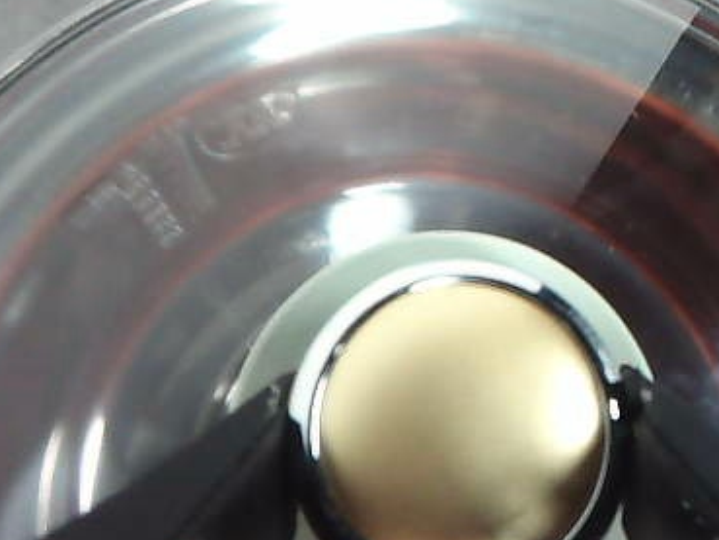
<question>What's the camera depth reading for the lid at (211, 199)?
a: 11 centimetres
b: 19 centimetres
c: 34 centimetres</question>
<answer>b</answer>
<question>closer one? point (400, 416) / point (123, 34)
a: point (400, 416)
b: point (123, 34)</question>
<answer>a</answer>
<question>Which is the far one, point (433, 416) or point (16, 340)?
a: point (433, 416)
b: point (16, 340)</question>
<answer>b</answer>
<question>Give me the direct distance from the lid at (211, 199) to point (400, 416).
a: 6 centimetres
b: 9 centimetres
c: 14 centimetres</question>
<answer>b</answer>
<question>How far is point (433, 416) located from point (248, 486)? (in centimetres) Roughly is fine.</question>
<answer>2 centimetres.</answer>
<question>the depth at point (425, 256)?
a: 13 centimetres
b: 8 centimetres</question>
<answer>a</answer>
